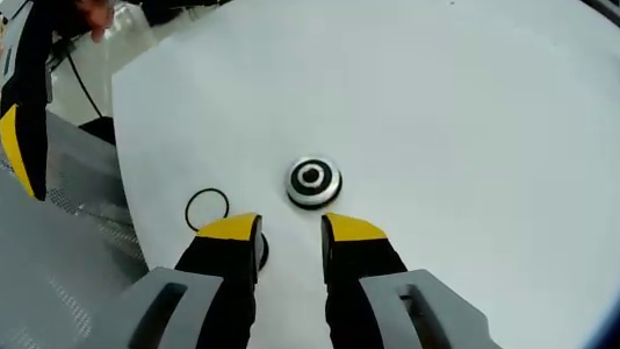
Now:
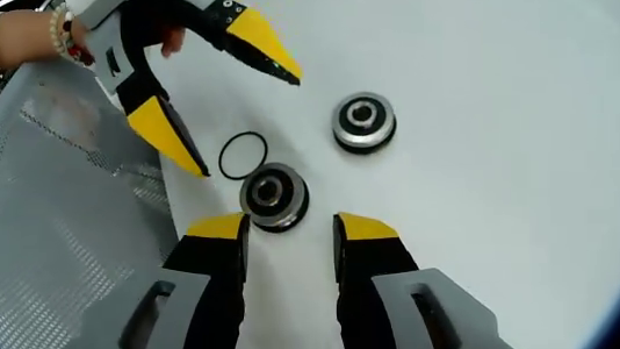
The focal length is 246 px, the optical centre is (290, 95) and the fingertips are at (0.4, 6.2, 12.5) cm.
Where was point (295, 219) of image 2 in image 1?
[259, 267]
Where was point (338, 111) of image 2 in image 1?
[290, 172]
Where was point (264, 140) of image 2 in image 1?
[225, 197]
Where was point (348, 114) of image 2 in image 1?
[299, 176]
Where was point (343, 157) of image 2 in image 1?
[296, 213]
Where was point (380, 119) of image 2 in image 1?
[327, 179]
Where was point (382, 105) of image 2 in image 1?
[329, 167]
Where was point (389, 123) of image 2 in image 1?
[336, 182]
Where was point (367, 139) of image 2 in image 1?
[317, 197]
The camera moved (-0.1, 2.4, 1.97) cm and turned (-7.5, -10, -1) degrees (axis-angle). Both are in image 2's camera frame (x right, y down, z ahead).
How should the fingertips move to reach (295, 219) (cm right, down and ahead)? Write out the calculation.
Same point in image 1: (259, 267)
Lens distortion: too large to triangulate
Estimated depth ~ 12.9 cm
Right of the camera ~ 0.2 cm
Down from the camera ~ 7.1 cm
From the fingertips = (right, down, depth) - fingertips = (0.2, 7.1, 12.9) - (0.4, 6.2, 12.5) = (-0.2, 0.9, 0.4) cm
Would the fingertips close on that exact spot? yes
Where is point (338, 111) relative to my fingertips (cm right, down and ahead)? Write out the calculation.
Same point in image 1: (290, 172)
Lens distortion: too large to triangulate
Estimated depth ~ 16.1 cm
Right of the camera = (x - centre x) * depth / focal length = (338 - 290) * 16.1 / 246 = 3.1 cm
Down from the camera = (y - centre y) * depth / focal length = (111 - 95) * 16.1 / 246 = 1.0 cm
From the fingertips = (right, down, depth) - fingertips = (3.1, 1.0, 16.1) - (0.4, 6.2, 12.5) = (2.7, -5.2, 3.6) cm
Would the fingertips close on that exact spot? no
